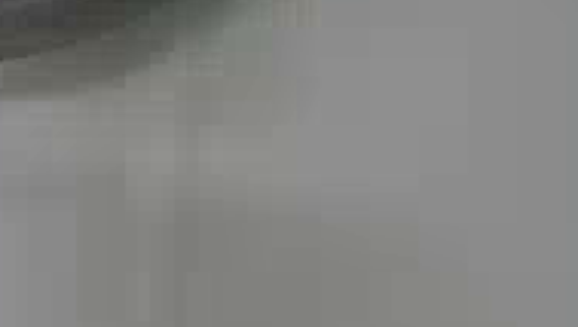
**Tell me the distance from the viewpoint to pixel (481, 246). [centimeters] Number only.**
33.9

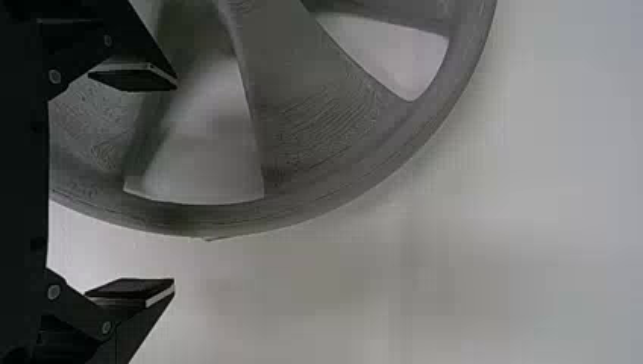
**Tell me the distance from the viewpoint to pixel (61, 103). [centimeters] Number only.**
16.7

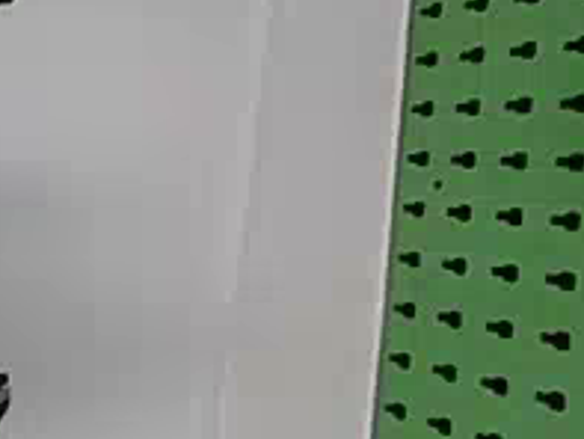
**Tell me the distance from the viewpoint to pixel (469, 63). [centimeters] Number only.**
66.9

